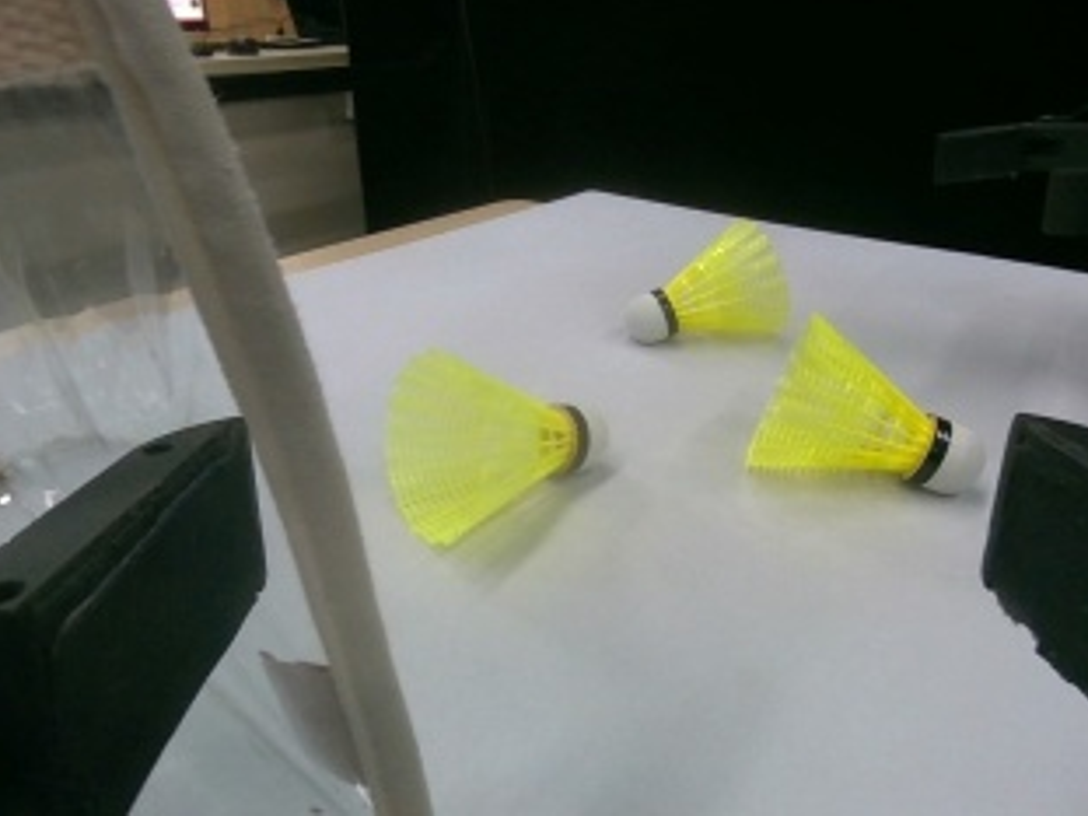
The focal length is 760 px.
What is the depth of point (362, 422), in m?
0.34
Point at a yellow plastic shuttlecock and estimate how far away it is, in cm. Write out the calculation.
Pixel: (844, 422)
Edge pixels: (779, 389), (970, 484)
Size in pixels = √((970 − 779)² + (484 − 389)²) = 213 px
Real size ≈ 7.6 cm
Depth = focal length × real size / size in pixels = 760 × 7.6 / 213 = 27.1 cm
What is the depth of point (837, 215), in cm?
86.8
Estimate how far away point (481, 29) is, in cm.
126.9
